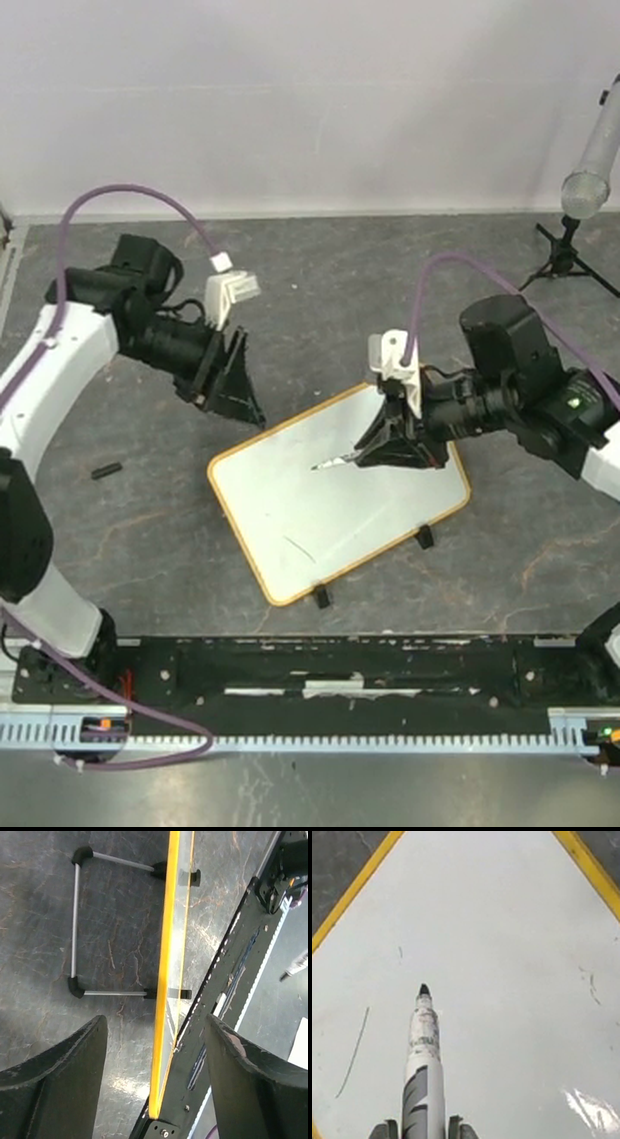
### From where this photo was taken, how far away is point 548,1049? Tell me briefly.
Roughly 9.9 in.

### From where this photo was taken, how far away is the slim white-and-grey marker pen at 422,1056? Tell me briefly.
Roughly 6.3 in.

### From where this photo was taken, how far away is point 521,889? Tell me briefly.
Roughly 10.1 in.

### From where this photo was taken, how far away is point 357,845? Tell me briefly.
Roughly 17.4 in.

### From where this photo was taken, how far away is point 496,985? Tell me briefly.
Roughly 10.4 in.

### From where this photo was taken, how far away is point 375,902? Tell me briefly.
Roughly 12.1 in.

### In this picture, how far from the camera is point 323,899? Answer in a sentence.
The camera is 16.8 in from point 323,899.

